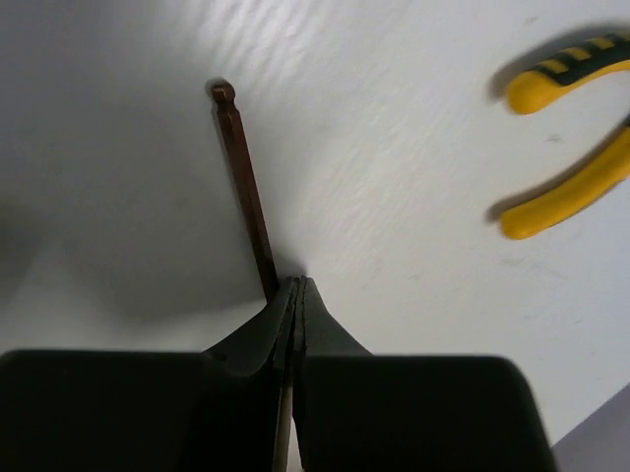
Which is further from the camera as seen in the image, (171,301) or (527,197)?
(527,197)

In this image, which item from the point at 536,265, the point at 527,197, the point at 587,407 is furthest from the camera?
the point at 587,407

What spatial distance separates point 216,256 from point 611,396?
0.450m

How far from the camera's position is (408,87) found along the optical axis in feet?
0.384

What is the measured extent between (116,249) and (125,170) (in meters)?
0.026

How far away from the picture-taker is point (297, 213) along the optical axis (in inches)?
5.10

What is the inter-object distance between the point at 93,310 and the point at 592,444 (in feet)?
1.715

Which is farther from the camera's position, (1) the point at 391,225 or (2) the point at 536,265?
(2) the point at 536,265

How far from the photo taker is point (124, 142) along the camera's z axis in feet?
0.324

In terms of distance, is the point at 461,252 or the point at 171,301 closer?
the point at 171,301

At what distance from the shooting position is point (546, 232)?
185 millimetres

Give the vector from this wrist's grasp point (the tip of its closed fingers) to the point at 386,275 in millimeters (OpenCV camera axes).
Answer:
(36, -2, 13)

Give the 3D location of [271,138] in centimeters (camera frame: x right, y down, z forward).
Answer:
(-1.3, -3.0, 11.2)

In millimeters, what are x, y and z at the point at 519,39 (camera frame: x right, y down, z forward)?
(65, -64, 121)

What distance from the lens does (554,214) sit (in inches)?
6.13

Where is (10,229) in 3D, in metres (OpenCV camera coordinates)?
(-0.081, -0.003, 0.101)

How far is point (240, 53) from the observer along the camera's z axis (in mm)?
96

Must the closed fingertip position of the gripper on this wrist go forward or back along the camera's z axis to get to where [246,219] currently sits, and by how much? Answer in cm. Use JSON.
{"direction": "back", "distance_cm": 2.7}

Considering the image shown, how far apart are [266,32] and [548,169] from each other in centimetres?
12.9

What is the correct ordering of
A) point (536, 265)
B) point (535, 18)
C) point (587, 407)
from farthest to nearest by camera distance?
point (587, 407) > point (536, 265) > point (535, 18)

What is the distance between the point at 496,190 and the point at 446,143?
3.8 centimetres

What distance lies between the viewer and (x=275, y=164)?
117mm

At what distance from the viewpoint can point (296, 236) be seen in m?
0.135

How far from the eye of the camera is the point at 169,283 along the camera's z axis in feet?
0.419

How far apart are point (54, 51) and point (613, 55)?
0.515ft

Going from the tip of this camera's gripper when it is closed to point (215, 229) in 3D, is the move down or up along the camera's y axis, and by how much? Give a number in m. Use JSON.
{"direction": "up", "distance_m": 0.020}

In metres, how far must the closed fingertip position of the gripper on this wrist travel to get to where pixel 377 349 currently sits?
0.067
